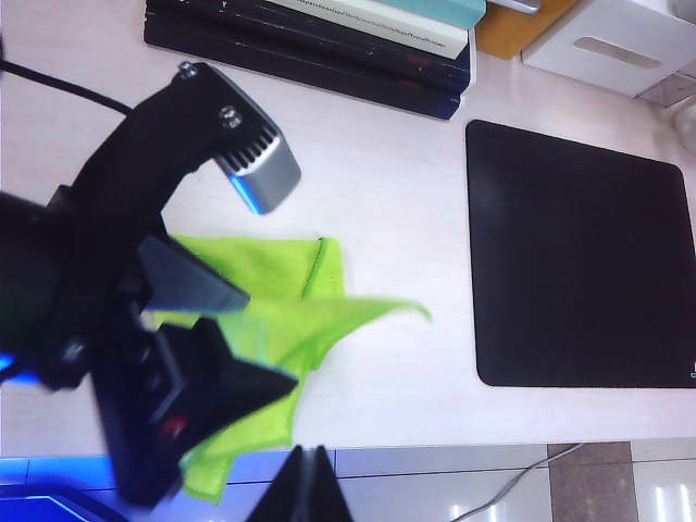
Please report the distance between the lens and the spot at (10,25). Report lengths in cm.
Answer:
The camera is 37.7 cm from the spot at (10,25).
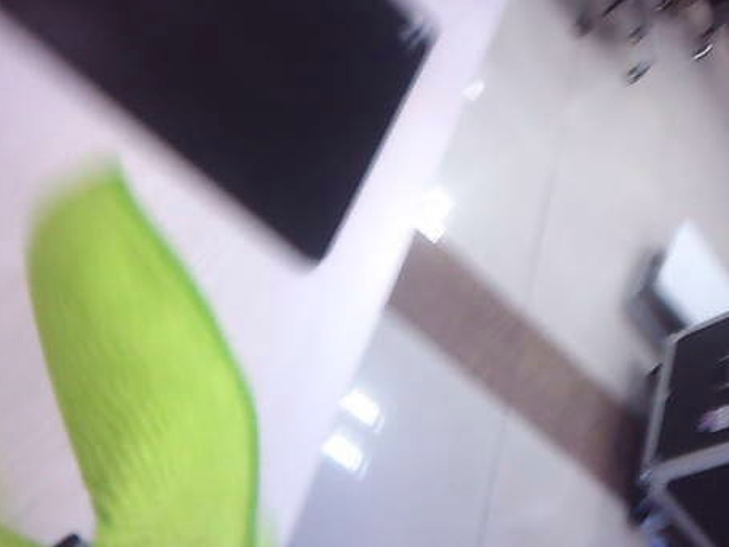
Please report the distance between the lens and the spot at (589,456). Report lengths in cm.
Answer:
The camera is 175.8 cm from the spot at (589,456).
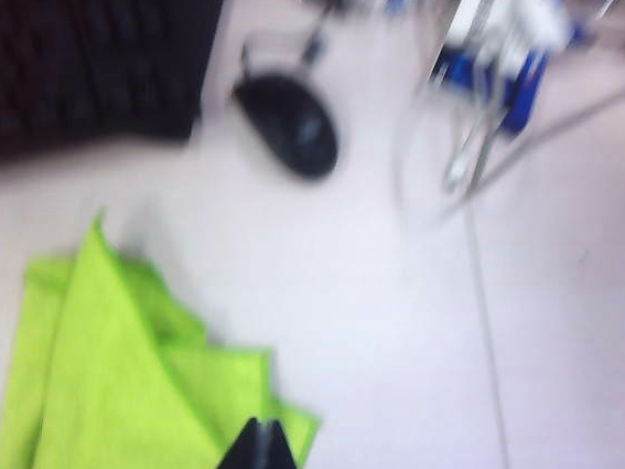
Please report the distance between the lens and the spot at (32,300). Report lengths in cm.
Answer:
The camera is 32.7 cm from the spot at (32,300).
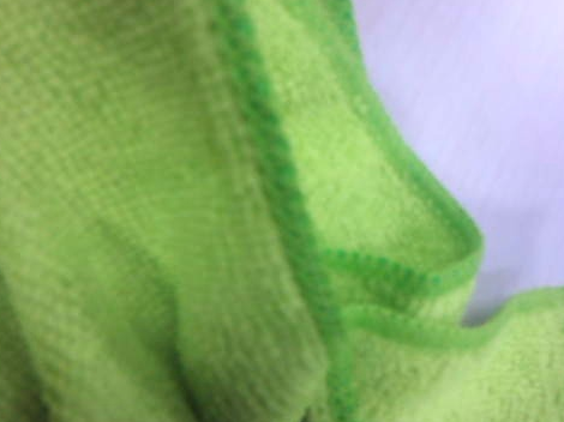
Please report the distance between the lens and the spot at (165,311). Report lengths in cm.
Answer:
The camera is 8.4 cm from the spot at (165,311).
